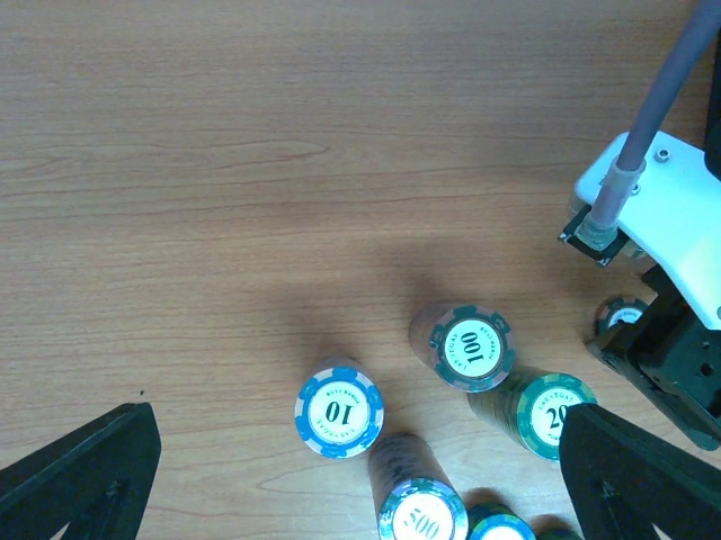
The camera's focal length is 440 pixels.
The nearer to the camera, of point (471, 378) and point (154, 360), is point (471, 378).
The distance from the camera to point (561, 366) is 26.9 cm.
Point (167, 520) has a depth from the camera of 25.2 cm.
